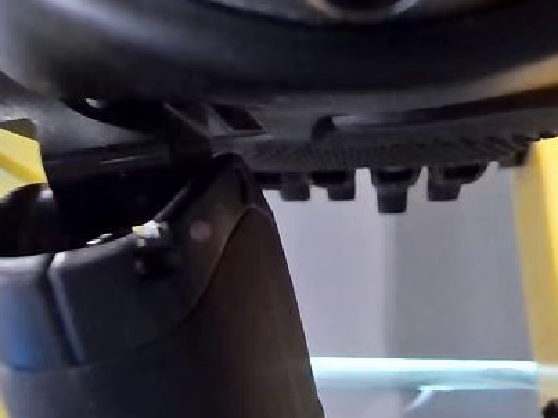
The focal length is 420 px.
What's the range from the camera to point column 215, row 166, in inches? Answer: 3.1 in
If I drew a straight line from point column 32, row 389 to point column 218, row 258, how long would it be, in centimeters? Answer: 3.5 cm
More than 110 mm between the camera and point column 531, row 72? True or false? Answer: False
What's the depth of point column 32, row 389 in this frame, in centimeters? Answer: 6.9 cm
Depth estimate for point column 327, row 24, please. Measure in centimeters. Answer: 6.2 cm
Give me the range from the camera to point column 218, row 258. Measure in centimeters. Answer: 7.2 cm
